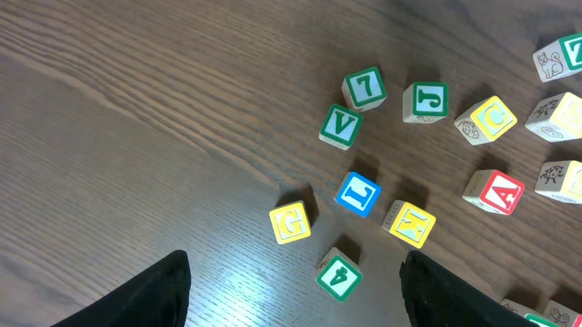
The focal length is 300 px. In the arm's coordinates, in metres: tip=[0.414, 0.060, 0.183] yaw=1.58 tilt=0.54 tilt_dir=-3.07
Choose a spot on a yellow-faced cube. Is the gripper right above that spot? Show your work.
Yellow-faced cube: pixel (289, 221)
Where the gripper would land: (298, 218)
Offset right in the image ≈ -0.008 m
Offset up in the image ≈ -0.002 m
Image right, in the arm's axes = (cos(yaw), sin(yaw)) = (cos(1.58), sin(1.58)) = (-0.009, 1.000)
Image up, in the arm's axes = (-sin(yaw), cos(yaw)) = (-1.000, -0.009)
Move = offset right × image right + offset up × image up = -0.008 × (-0.009, 1.000) + (-0.002) × (-1.000, -0.009) = (0.002, -0.008) m
Target = tip + move = (0.414, 0.060) + (0.002, -0.008) = (0.416, 0.052) m
Length of the move = √(0.002² + (-0.008)²) = 0.008 m
Lined up (within 0.02 m)? 0.008 < 0.02, so yes
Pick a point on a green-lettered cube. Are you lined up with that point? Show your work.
Green-lettered cube: pixel (340, 127)
Where the gripper would land: (298, 218)
Offset right in the image ≈ 0.036 m
Offset up in the image ≈ 0.080 m
Image right, in the arm's axes = (cos(yaw), sin(yaw)) = (cos(1.58), sin(1.58)) = (-0.009, 1.000)
Image up, in the arm's axes = (-sin(yaw), cos(yaw)) = (-1.000, -0.009)
Move = offset right × image right + offset up × image up = 0.036 × (-0.009, 1.000) + 0.080 × (-1.000, -0.009) = (-0.080, 0.035) m
Target = tip + move = (0.414, 0.060) + (-0.080, 0.035) = (0.334, 0.095) m
Length of the move = √((-0.080)² + 0.035²) = 0.087 m
Lined up (within 0.02 m)? 0.087 ≥ 0.02, so no
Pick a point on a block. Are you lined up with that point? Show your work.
Block: pixel (487, 119)
Where the gripper would land: (298, 218)
Offset right in the image ≈ 0.161 m
Offset up in the image ≈ 0.088 m
Image right, in the arm's axes = (cos(yaw), sin(yaw)) = (cos(1.58), sin(1.58)) = (-0.009, 1.000)
Image up, in the arm's axes = (-sin(yaw), cos(yaw)) = (-1.000, -0.009)
Move = offset right × image right + offset up × image up = 0.161 × (-0.009, 1.000) + 0.088 × (-1.000, -0.009) = (-0.089, 0.160) m
Target = tip + move = (0.414, 0.060) + (-0.089, 0.160) = (0.325, 0.220) m
Length of the move = √((-0.089)² + 0.160²) = 0.183 m
Lined up (within 0.02 m)? 0.183 ≥ 0.02, so no
